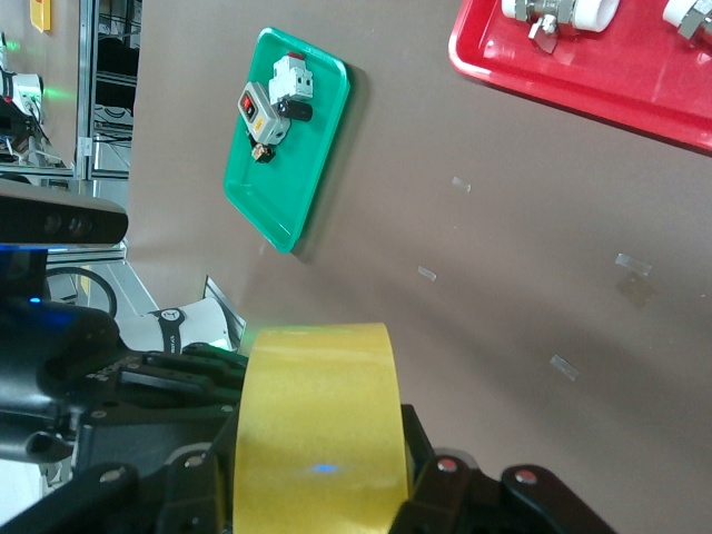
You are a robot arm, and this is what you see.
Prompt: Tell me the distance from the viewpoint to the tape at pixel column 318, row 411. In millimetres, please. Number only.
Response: 128

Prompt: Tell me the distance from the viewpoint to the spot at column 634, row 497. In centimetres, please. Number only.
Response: 43.2

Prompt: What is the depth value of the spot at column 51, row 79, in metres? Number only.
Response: 2.002

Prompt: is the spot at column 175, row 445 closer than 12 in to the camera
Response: Yes.

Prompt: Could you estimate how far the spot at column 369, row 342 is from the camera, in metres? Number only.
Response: 0.154

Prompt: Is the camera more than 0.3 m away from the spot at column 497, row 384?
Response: Yes.

